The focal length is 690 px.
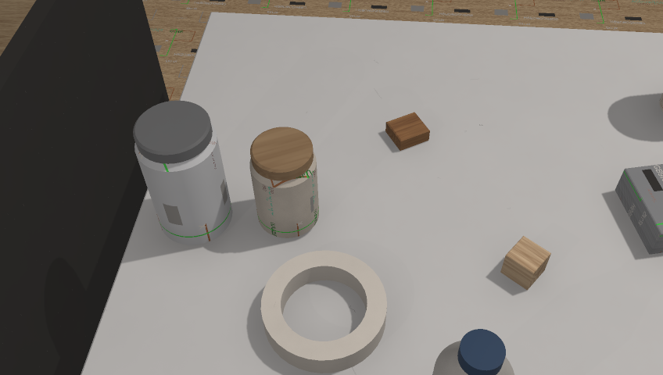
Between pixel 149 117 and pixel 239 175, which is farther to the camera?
pixel 239 175

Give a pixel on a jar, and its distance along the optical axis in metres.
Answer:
(284,182), 0.616 metres

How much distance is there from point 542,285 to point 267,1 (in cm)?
203.2

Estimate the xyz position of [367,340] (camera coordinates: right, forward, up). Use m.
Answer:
(0.031, 0.582, -0.129)

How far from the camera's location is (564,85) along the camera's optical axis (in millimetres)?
817

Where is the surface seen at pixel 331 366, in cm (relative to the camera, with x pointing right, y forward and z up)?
(0.0, 57.9, -15.0)

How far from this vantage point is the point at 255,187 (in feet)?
2.094

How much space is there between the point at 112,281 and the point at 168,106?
0.374 m

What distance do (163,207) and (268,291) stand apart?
124mm

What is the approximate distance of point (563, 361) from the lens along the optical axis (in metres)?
0.592

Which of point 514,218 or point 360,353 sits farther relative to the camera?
point 514,218

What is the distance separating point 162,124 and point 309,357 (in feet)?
0.771

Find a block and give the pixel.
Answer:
(407,131)

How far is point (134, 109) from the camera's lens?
3.071 feet

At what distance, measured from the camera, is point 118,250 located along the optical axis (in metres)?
0.911

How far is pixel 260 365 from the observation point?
595 millimetres

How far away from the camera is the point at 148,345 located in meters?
0.609

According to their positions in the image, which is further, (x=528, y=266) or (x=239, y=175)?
(x=239, y=175)

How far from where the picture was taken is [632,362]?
590 millimetres
